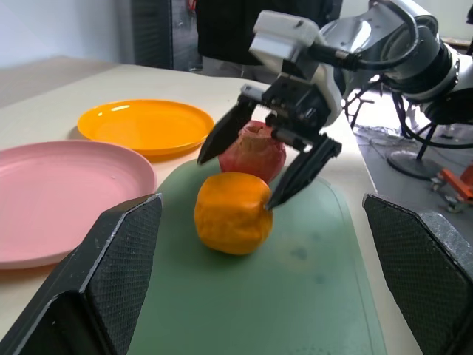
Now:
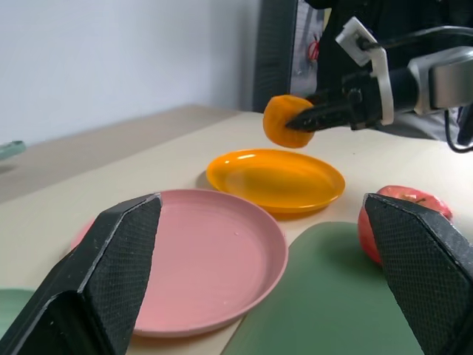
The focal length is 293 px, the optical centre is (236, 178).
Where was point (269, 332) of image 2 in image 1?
hidden
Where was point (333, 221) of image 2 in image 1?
hidden
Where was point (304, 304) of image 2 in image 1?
[172, 221]
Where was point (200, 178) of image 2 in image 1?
[73, 131]
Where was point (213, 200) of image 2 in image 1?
[86, 149]
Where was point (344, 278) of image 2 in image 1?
hidden
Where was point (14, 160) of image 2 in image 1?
out of view
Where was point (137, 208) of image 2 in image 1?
on the gripper
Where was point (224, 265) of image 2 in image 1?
[99, 202]
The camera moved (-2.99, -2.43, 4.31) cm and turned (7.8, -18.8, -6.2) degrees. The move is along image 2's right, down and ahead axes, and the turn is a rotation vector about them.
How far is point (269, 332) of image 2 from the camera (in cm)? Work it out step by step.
Match in image 1: hidden, so can't triangulate
Depth ≈ 21.0 cm
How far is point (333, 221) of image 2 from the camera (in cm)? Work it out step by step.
Match in image 1: hidden, so can't triangulate
Depth ≈ 34.6 cm
